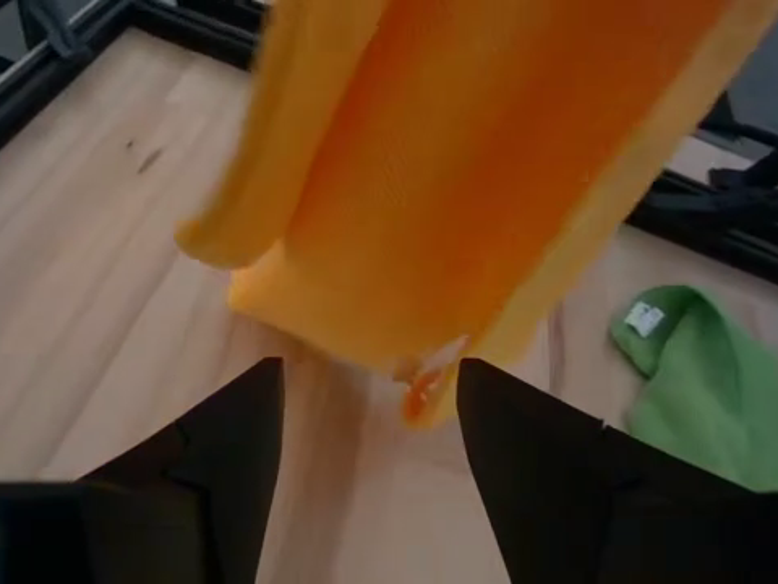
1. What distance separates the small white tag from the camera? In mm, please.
I'd say 378 mm.
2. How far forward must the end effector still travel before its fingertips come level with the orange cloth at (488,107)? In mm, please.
About 51 mm, forward only.
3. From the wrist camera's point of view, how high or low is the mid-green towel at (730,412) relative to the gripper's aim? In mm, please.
130 mm down.
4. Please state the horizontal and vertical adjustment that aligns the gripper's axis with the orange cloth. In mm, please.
You'd go 31 mm right and 55 mm up.
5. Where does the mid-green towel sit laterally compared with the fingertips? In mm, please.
Maybe 247 mm right.
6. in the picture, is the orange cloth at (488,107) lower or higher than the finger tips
In the picture, the orange cloth at (488,107) appears higher than the finger tips.
